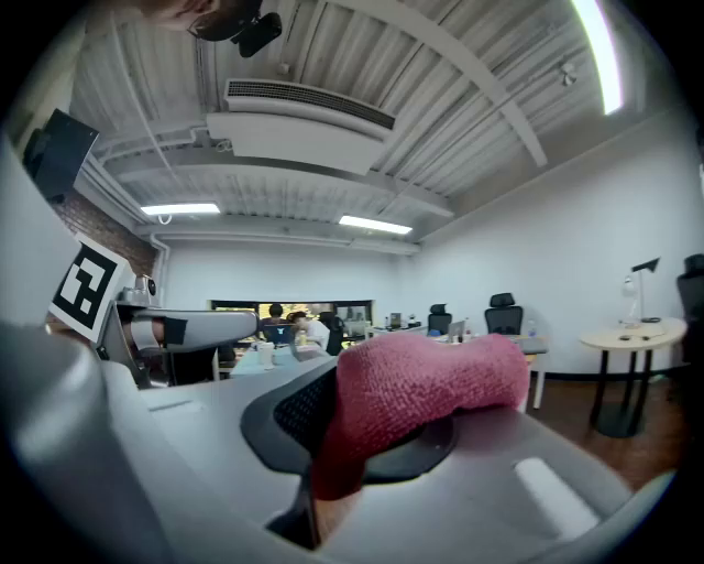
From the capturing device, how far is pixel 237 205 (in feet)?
7.931

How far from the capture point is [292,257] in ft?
11.136

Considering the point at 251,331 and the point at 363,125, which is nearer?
the point at 251,331

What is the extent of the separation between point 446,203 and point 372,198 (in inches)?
50.56

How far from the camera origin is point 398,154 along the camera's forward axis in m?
1.777

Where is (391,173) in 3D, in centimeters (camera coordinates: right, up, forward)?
(53.1, 145.9, 209.3)

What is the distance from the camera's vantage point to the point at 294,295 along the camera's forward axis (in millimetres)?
3274

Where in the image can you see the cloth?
[422,384]

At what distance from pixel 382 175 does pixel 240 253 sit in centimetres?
305.4

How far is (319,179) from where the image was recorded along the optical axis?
1.807 m

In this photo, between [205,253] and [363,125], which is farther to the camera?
[205,253]

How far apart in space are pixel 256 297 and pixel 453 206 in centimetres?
409.7

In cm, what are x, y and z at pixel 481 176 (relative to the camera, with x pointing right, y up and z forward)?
(199.0, 155.6, 196.6)

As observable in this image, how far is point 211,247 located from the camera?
2.820 m

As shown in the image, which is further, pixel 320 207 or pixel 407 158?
pixel 320 207

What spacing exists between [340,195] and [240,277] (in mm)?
2506

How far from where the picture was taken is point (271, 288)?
3.160 meters

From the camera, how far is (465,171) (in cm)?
191.2
